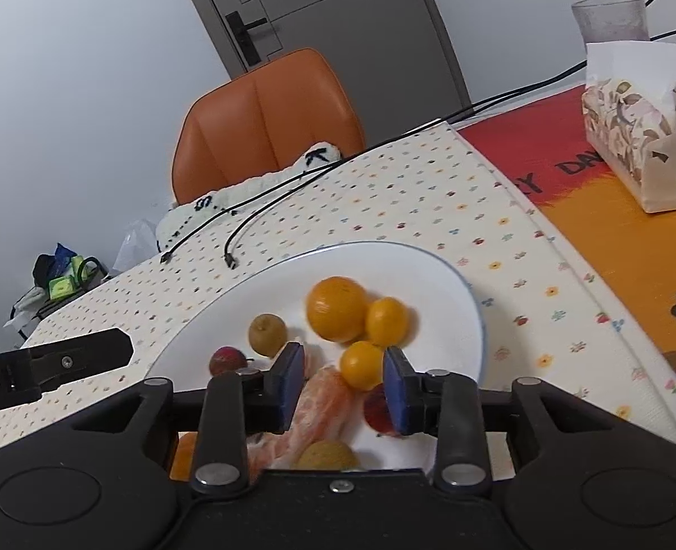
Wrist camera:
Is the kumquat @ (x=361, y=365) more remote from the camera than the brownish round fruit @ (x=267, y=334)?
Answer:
No.
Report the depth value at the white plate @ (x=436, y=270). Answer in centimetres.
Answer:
21.7 centimetres.
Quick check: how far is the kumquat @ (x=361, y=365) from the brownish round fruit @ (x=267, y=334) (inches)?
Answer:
3.1 inches.
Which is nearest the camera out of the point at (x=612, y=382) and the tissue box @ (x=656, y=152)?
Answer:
The point at (x=612, y=382).
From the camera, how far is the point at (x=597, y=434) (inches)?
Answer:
2.4 inches.
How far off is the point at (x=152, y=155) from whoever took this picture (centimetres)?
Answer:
163.0 centimetres.
